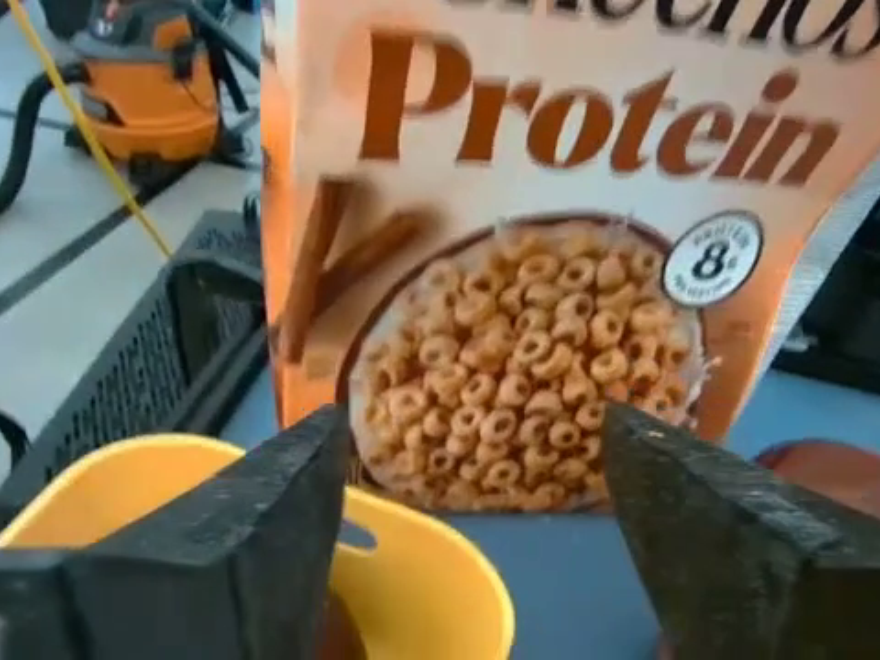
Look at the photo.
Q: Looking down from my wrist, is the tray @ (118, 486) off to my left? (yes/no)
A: yes
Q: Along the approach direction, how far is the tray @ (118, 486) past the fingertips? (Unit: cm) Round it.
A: about 6 centimeters
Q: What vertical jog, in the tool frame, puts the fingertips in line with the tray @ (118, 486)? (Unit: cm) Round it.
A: down 5 centimeters
